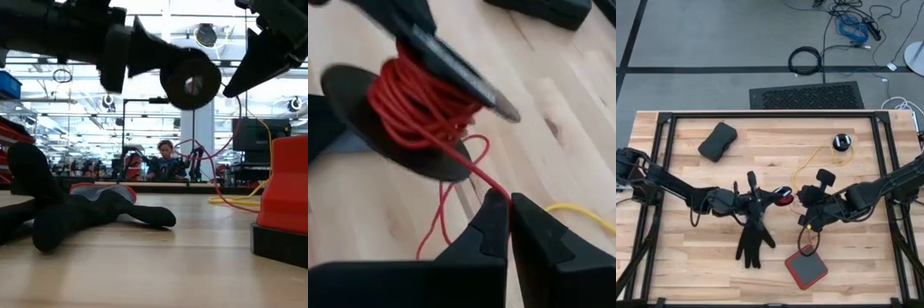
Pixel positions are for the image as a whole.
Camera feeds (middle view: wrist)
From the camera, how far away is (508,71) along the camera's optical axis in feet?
1.089

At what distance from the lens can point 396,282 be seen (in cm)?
3.6

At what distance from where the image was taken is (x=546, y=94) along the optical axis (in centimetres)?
32.8

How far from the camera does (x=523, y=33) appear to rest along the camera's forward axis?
1.217 feet

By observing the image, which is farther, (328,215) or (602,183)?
(602,183)

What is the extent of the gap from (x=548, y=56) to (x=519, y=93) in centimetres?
8.7

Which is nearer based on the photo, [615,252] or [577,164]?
[615,252]

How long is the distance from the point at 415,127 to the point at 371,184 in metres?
0.139

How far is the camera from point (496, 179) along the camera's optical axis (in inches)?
10.40

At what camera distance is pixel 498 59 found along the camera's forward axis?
13.30 inches

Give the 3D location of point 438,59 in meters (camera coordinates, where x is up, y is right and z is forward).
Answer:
(0.039, -0.009, 0.115)

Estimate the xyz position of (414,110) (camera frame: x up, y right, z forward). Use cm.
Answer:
(1.9, -2.0, 11.9)

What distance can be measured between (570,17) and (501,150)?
0.251 m

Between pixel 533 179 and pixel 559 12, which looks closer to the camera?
pixel 533 179

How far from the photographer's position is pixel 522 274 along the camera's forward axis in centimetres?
8.3

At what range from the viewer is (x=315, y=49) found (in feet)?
0.959

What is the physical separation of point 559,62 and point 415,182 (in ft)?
0.830

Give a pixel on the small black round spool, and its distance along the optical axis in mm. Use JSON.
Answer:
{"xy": [393, 115], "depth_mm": 122}
